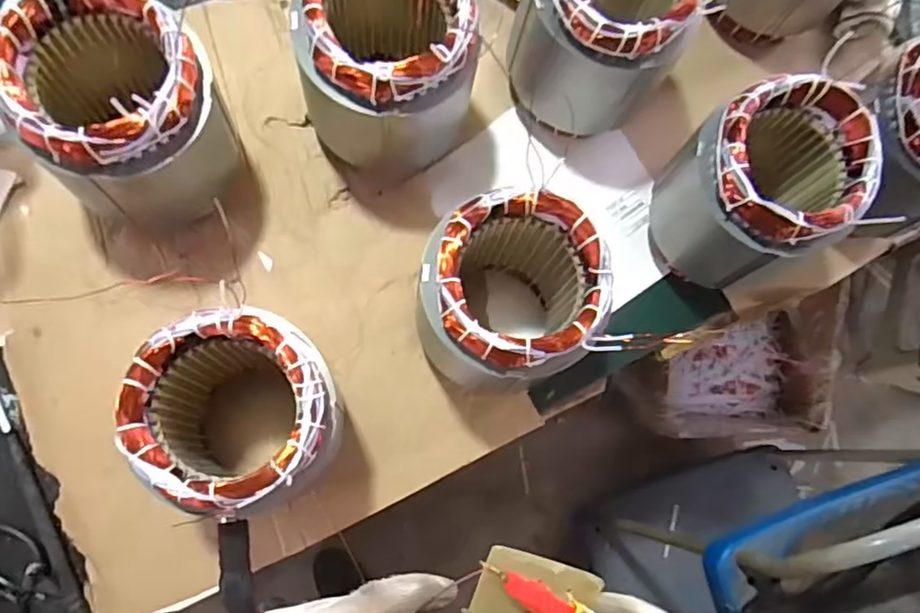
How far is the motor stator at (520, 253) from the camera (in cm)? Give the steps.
Edges: (509, 189), (509, 381)
Real size ≈ 17.0 cm
Size in pixels = 381 - 189 = 192 px
Focal length ≈ 610 px
Distance from the camera = focal length * real size / size in pixels = 610 * 17.0 / 192 = 54.0 cm
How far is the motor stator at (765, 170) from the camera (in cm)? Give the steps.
Edges: (648, 237), (876, 125)
Real size ≈ 24.1 cm
Size in pixels = sqrt((876 - 648)^2 + (237 - 125)^2) = 254 px
Distance from the camera = focal length * real size / size in pixels = 610 * 24.1 / 254 = 57.9 cm
